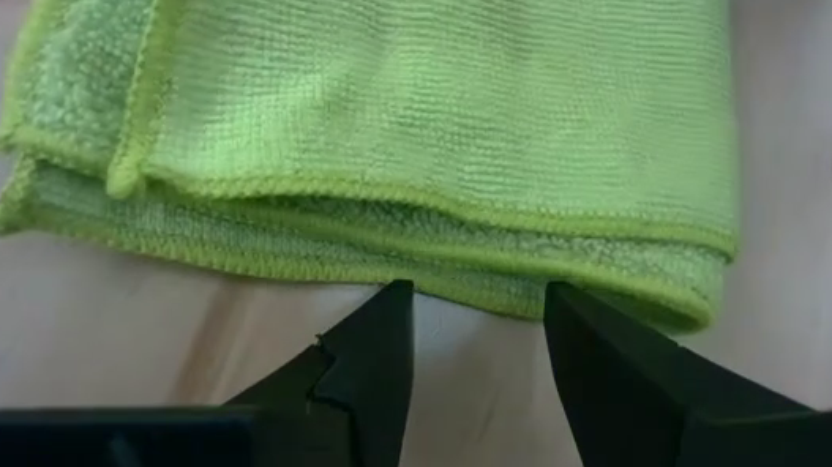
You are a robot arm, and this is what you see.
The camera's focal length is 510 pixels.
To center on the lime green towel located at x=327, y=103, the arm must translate left.
